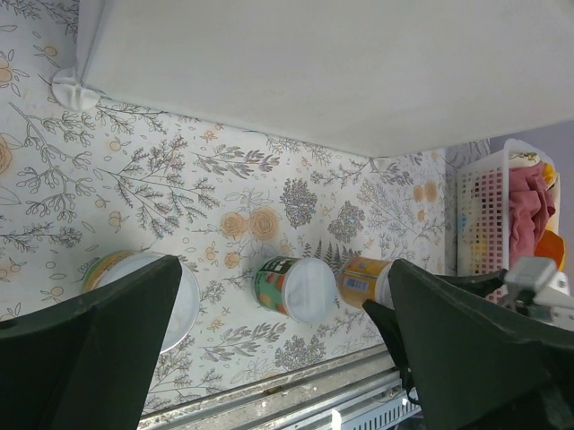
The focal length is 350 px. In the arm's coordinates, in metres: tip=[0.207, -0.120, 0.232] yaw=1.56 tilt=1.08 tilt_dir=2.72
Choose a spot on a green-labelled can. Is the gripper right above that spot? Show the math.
Green-labelled can: at (291, 287)
Going straight down, the gripper lands at: (141, 250)
Error right in the picture ≈ 0.127 m
Error up in the picture ≈ -0.036 m
Picture right, in the arm's axes = (cos(yaw), sin(yaw)) = (cos(1.56), sin(1.56)) = (0.011, 1.000)
Picture up, in the arm's axes = (-sin(yaw), cos(yaw)) = (-1.000, 0.011)
Move = error right · picture right + error up · picture up = 0.127 · (0.011, 1.000) + (-0.036) · (-1.000, 0.011) = (0.037, 0.127) m
New position = tip + move = (0.207, -0.120) + (0.037, 0.127) = (0.244, 0.007) m
Distance to move = √(0.037² + 0.127²) = 0.132 m
Lined up (within 0.02 m)? 0.132 ≥ 0.02, so no
